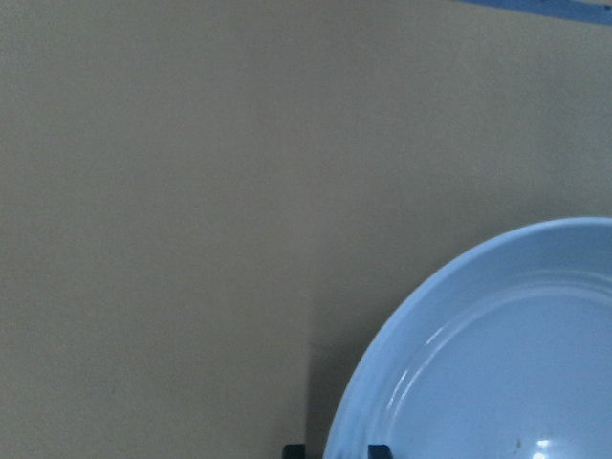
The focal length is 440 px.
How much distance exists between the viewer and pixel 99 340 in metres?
0.156

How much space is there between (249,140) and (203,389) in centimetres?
9.4

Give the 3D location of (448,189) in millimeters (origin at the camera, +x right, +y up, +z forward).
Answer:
(57, 17, 179)

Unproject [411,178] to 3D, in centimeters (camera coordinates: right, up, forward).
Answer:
(4.2, 2.1, 17.8)

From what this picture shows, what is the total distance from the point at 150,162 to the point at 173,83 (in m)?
0.032

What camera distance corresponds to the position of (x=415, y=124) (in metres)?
0.180

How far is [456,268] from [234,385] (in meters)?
0.090

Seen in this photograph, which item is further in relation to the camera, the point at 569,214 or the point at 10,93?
the point at 569,214

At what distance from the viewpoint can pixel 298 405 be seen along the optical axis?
163 mm

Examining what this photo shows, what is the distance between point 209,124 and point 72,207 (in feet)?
0.191

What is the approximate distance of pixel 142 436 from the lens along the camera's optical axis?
6.10 inches

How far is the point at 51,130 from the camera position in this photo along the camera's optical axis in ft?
0.531

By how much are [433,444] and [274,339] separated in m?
0.069

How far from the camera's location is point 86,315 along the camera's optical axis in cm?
15.7

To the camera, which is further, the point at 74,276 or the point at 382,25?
the point at 382,25

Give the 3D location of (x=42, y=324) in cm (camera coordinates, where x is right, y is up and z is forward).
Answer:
(-9.2, -3.2, 15.5)

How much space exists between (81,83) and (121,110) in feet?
0.058

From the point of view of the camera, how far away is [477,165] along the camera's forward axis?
18.2cm

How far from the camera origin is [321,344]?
16.6 centimetres

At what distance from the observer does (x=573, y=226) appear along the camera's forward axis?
162 mm
